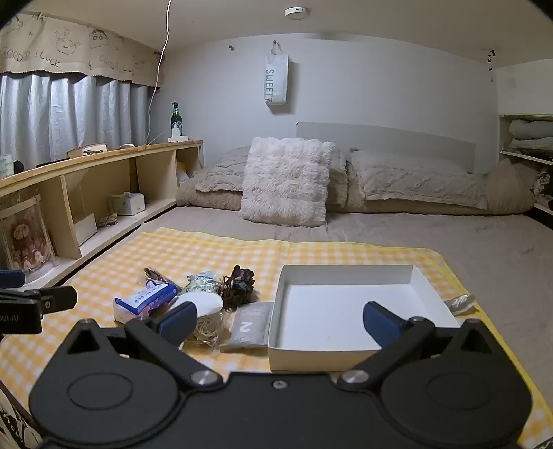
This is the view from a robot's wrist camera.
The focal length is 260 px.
When the green bottle located at column 175, row 120 is dragged toward the photo's centre, which side of it trails, right or left? Return JSON.
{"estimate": "left"}
Is the right half of the image free of the part of the yellow checked cloth located at column 179, row 255? Return JSON.
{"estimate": "yes"}
Between the green bottle located at column 175, row 120 and the image centre, which has the larger pixel x-coordinate, the object or the centre? Return JSON.
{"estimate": "the centre"}
